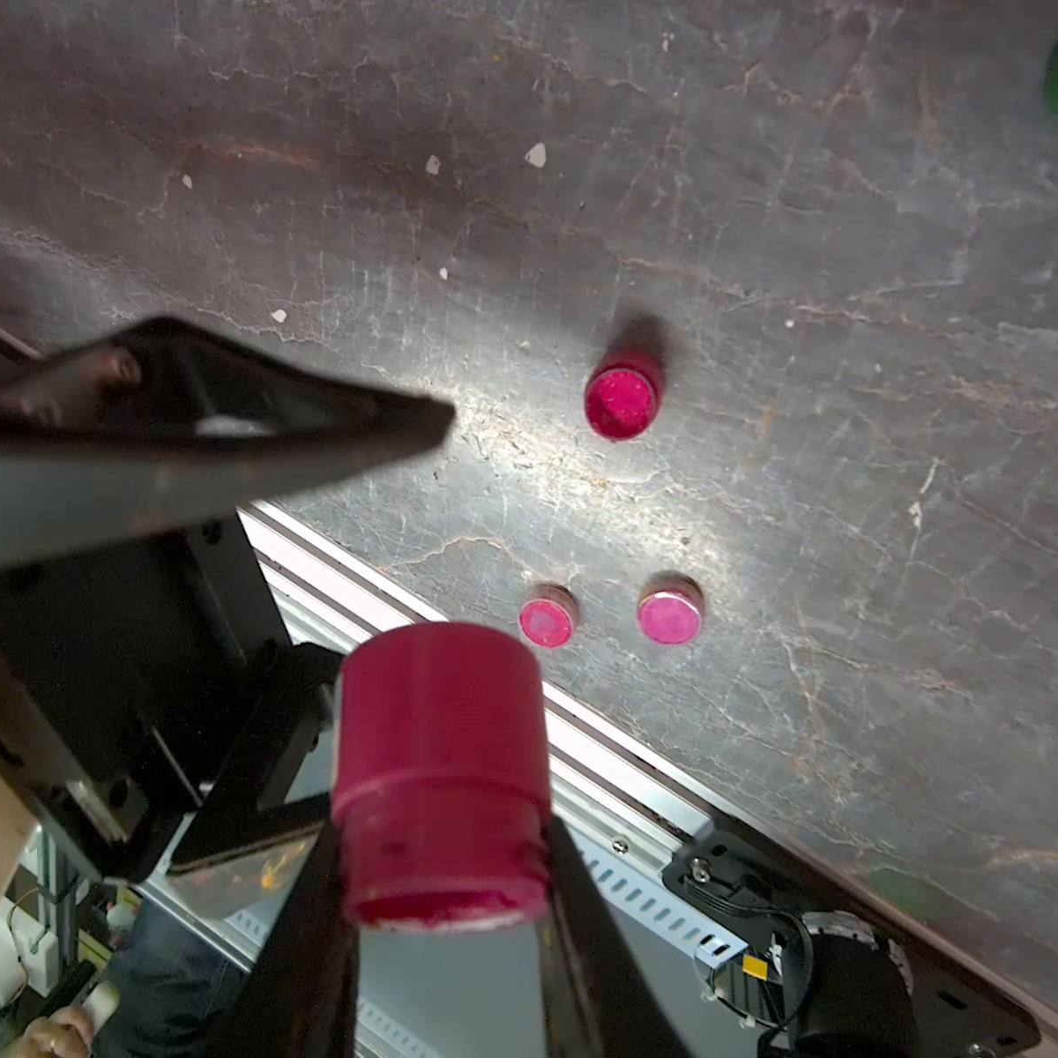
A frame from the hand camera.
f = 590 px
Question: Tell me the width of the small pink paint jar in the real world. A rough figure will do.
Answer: about 31mm

